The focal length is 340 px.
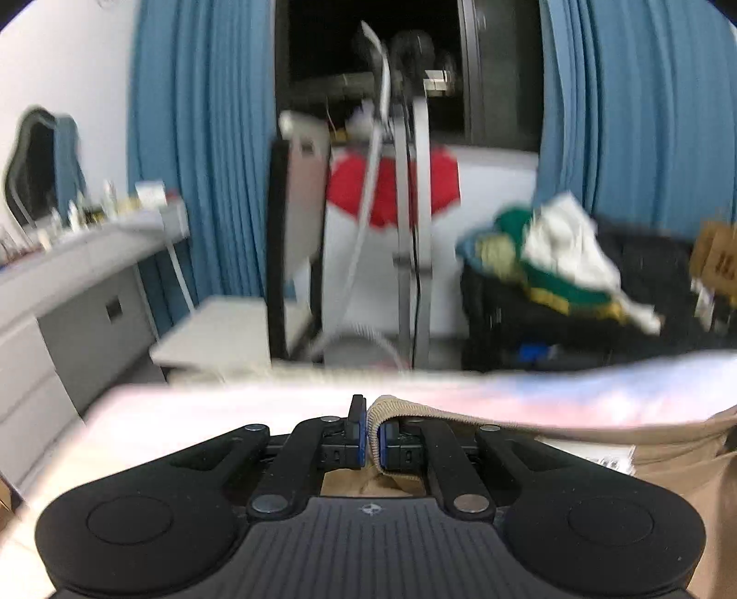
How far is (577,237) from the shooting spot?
31.03 inches

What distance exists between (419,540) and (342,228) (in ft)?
4.421

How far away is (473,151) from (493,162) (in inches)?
3.56

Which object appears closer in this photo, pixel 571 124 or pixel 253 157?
pixel 571 124

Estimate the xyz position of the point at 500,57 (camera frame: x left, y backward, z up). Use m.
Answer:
(-0.589, -1.119, 1.180)

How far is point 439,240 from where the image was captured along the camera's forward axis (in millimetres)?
1370

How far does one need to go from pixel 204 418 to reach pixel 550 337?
0.783m

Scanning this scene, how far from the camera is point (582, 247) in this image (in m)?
0.768

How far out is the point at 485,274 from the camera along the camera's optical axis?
3.419 ft

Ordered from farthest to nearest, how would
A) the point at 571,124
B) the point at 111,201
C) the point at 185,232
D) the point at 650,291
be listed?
the point at 185,232
the point at 111,201
the point at 571,124
the point at 650,291

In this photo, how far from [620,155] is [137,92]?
236.5 cm

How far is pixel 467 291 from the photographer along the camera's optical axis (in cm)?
107.8

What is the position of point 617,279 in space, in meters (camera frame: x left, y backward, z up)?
(-0.632, -0.707, 0.105)

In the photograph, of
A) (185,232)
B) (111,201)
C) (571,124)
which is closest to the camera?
(571,124)

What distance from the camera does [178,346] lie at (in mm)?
902

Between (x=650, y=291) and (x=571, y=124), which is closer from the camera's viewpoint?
(x=650, y=291)

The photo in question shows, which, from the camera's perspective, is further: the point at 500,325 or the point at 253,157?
the point at 253,157

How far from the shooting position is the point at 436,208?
1039 millimetres

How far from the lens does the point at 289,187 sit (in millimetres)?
723

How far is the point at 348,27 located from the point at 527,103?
3.171 feet

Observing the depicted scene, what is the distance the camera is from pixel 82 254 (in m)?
0.902

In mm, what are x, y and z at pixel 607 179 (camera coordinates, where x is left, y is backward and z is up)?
(-901, -988, 536)

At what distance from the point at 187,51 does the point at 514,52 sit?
1.588m
